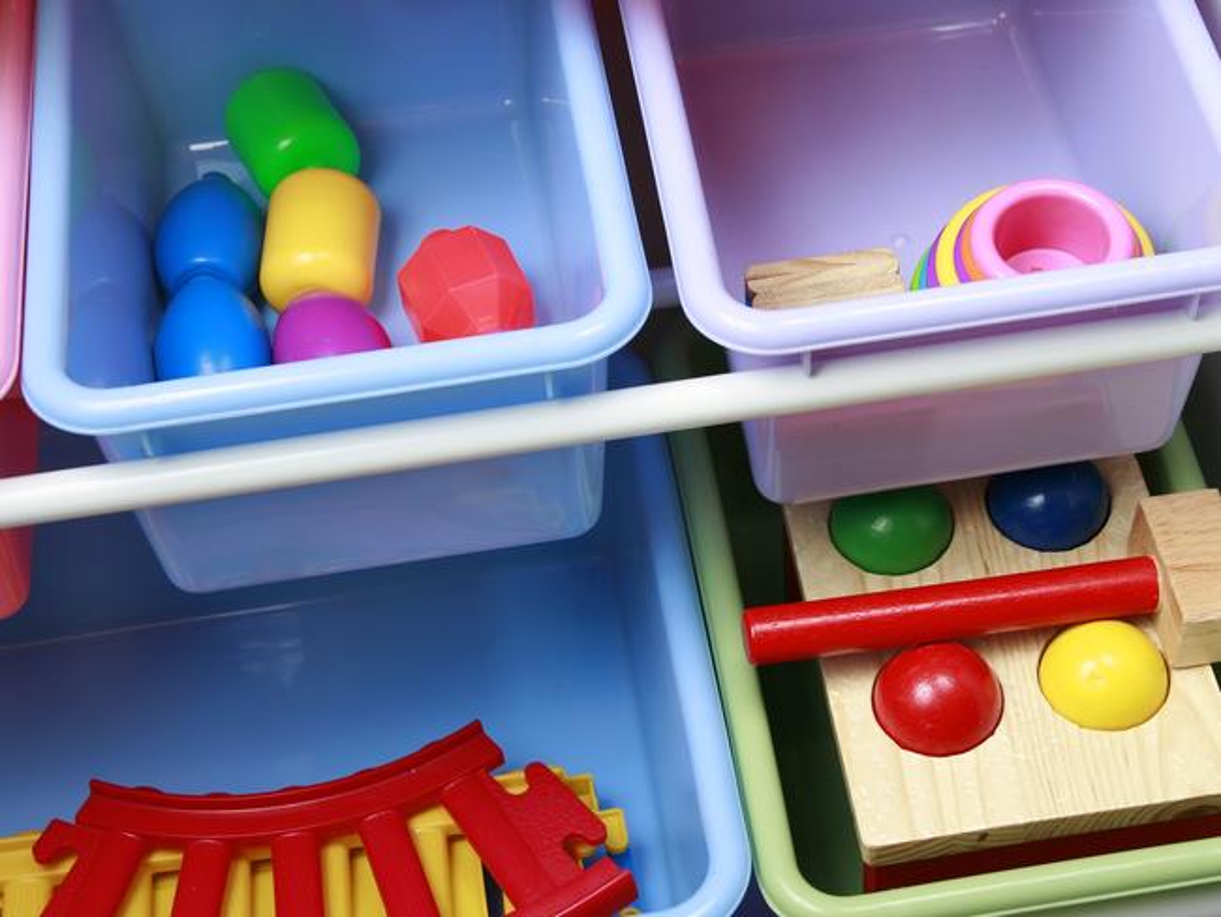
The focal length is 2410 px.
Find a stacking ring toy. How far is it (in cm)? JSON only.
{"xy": [1030, 233], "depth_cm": 86.7}
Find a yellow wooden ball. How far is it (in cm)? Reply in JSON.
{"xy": [1103, 675], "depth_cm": 84.6}
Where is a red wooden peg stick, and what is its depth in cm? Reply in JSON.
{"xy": [951, 611], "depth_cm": 85.4}
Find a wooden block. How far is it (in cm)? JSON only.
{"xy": [823, 279], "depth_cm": 84.5}
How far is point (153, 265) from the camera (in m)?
0.89
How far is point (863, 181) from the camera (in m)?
0.93
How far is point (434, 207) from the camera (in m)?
0.93
